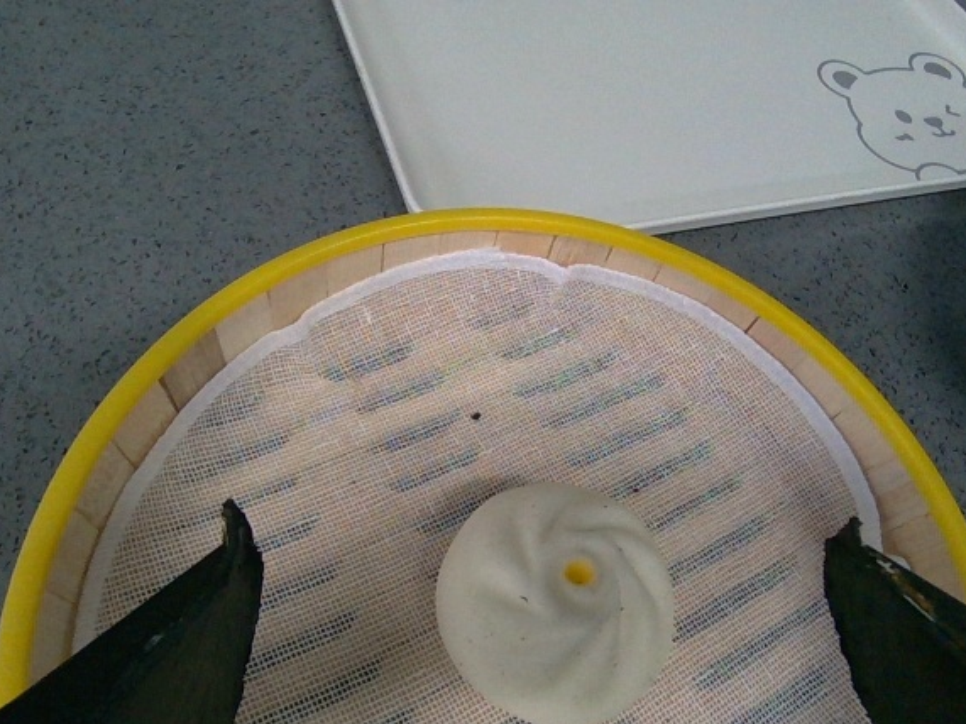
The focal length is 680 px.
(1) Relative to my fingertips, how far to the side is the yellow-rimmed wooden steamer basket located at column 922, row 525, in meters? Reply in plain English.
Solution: Measured sideways from the fingers, the position of the yellow-rimmed wooden steamer basket is 0.109 m to the right.
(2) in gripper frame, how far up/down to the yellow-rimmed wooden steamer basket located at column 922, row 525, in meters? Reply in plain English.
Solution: In the end effector's frame, the vertical correction needed to align with the yellow-rimmed wooden steamer basket located at column 922, row 525 is 0.044 m down.
